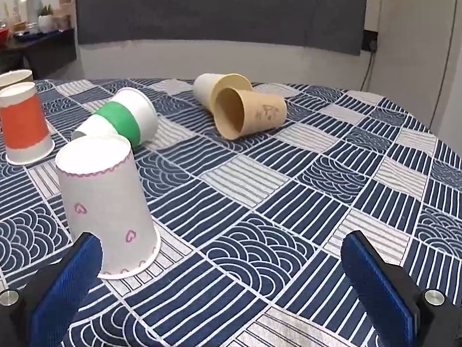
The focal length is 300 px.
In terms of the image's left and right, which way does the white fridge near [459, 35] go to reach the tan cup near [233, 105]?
left
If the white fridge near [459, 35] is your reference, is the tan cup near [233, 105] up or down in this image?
down
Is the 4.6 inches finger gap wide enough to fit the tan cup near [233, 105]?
yes
